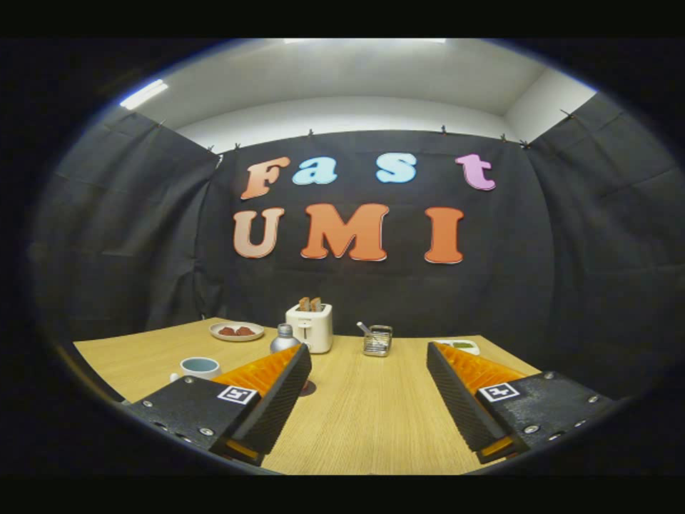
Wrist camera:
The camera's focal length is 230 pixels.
Say whether the pale wooden table at [362, 420] is located less than 8 inches from the camera that shot this. (Y/N)
Answer: N
Please report the distance between the lens and the white toaster at [311, 326]. I need it in inches. Roughly is fine.
Answer: 26
Is the light cup at [198, 367] or the small plate at [237, 330] the nearer one?
Answer: light cup
